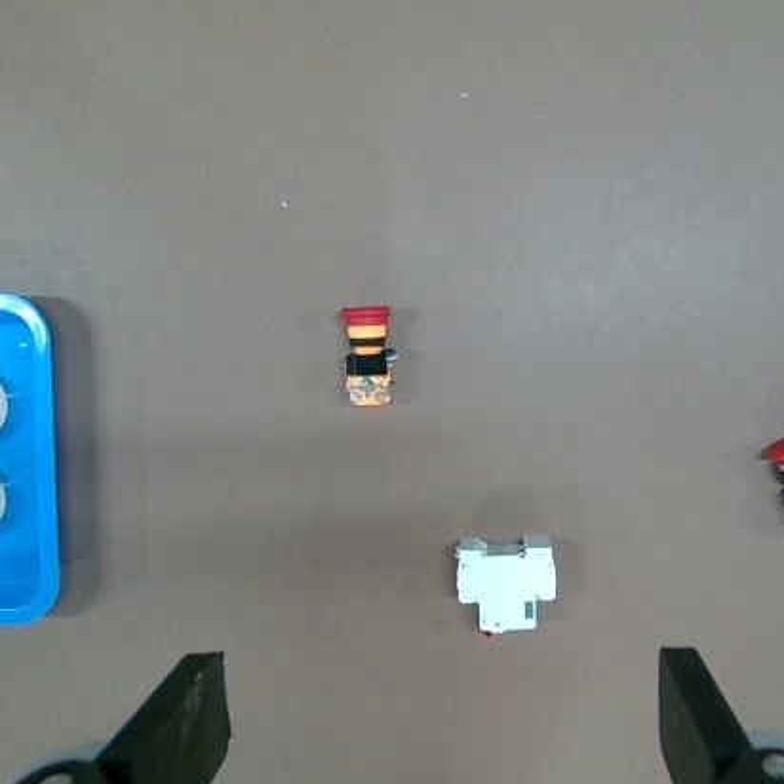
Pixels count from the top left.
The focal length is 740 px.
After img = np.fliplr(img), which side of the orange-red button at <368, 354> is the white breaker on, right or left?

left

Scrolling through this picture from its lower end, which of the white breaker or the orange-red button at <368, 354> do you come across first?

the white breaker

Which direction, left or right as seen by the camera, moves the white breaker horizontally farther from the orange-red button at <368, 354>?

right

